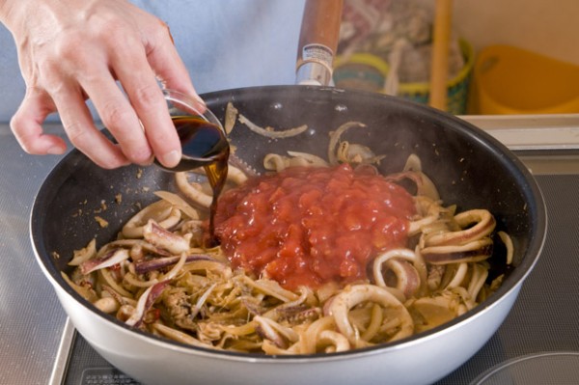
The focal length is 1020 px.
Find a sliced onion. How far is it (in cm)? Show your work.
Pixel: (270, 130)
Edge pixels: (239, 121), (305, 130)
Apparent size = √((305 − 239)² + (130 − 121)²) = 67 px
Actual size ≈ 4.0 cm
Distance = focal length × actual size / apparent size = 1020 × 4.0 / 67 = 60.9 cm
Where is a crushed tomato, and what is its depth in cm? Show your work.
Pixel: (312, 224)
Edge pixels: (217, 233), (414, 212)
Apparent size = √((414 − 217)² + (233 − 212)²) = 198 px
Actual size ≈ 10.6 cm
Distance = focal length × actual size / apparent size = 1020 × 10.6 / 198 = 54.6 cm
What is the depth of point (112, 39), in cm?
45.8
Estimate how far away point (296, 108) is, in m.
0.60
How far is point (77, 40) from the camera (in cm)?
45.8
